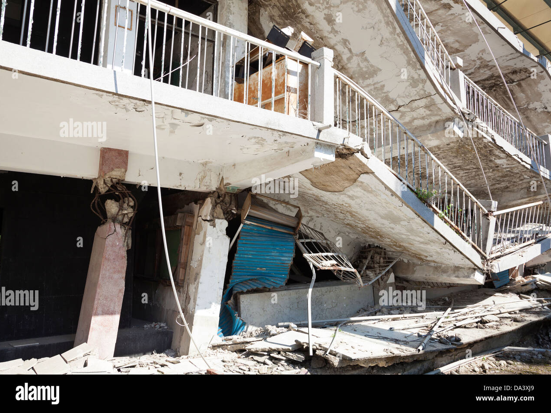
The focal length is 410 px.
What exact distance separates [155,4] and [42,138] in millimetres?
2540

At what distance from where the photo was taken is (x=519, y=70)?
1239cm

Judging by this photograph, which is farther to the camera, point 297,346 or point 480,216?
point 480,216

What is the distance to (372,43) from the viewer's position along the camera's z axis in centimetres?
815

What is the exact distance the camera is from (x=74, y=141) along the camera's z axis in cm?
578

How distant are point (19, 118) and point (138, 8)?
196cm

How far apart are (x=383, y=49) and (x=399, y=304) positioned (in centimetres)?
611

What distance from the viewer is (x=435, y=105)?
869 centimetres

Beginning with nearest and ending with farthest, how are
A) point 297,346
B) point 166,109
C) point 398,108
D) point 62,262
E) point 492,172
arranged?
point 166,109, point 297,346, point 62,262, point 398,108, point 492,172

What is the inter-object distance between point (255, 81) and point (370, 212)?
335cm

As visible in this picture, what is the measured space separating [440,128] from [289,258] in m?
4.41

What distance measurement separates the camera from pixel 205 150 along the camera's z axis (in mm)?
6358

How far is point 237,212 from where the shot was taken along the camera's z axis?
7.87 meters

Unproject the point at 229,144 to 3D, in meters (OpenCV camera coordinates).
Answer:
(-0.67, -0.91, 5.97)

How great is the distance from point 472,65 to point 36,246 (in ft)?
40.9

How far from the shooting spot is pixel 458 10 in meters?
10.3

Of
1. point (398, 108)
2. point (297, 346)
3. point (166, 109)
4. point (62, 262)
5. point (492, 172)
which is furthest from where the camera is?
point (492, 172)

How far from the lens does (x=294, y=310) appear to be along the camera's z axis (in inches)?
349

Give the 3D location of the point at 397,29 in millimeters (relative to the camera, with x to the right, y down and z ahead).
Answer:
(2310, -3362, 7695)

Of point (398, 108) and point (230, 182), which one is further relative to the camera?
point (398, 108)

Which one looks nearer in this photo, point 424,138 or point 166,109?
point 166,109

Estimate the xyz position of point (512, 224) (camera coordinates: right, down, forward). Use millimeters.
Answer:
(5243, 406, 8977)

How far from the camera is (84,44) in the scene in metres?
7.80
